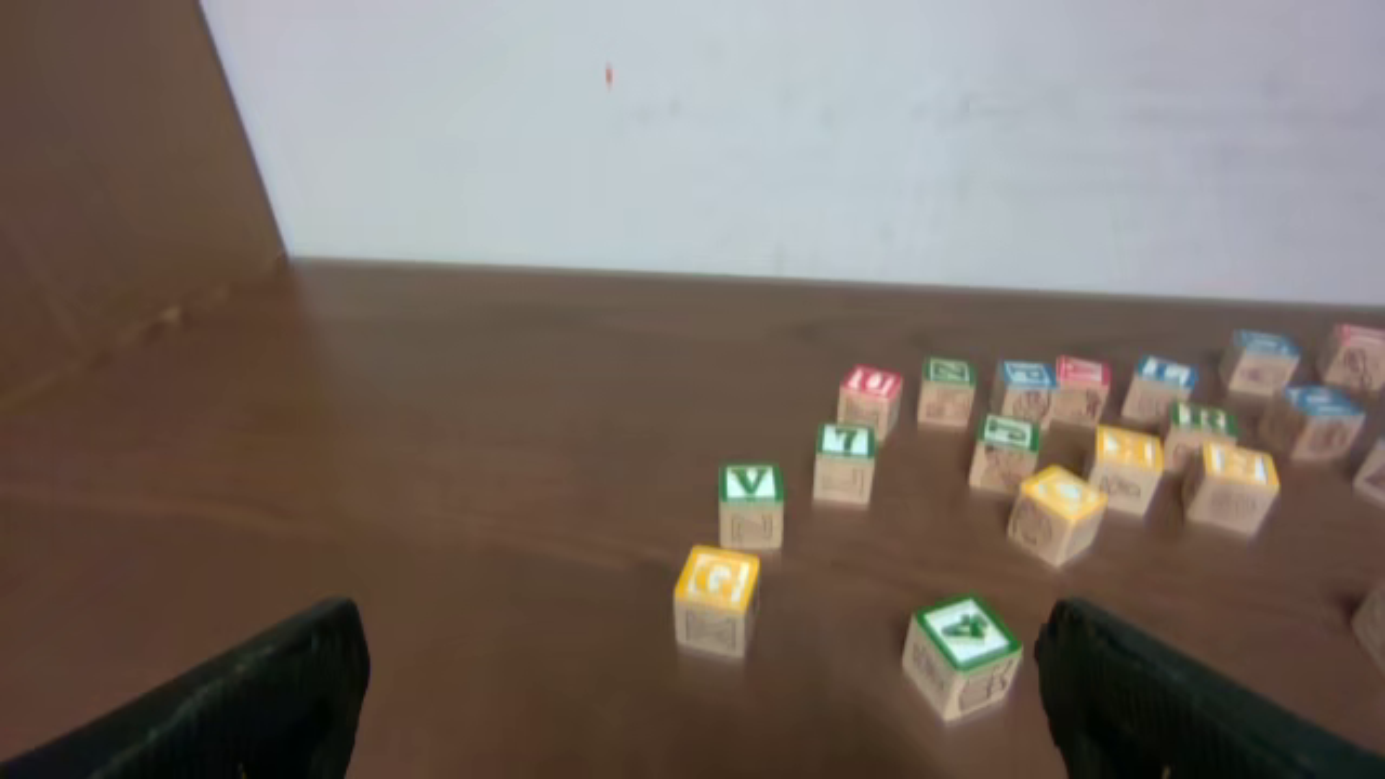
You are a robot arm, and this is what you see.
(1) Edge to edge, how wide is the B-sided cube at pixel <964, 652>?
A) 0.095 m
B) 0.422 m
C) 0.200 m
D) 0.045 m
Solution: D)
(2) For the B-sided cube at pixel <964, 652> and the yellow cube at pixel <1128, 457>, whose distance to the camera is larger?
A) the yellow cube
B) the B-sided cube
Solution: A)
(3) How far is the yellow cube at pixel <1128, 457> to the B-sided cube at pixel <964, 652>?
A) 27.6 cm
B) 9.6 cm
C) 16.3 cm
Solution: C)
